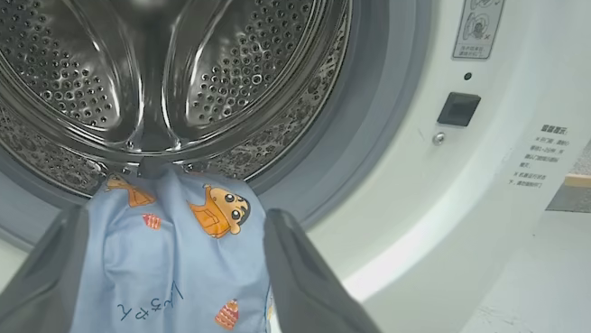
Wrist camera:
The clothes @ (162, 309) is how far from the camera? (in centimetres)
31.7

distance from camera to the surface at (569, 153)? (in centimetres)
35.9

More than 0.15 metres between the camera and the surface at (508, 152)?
yes

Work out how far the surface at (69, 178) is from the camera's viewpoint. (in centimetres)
37.7

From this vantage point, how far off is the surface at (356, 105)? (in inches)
12.8

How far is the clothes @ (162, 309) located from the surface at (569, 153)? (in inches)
12.3

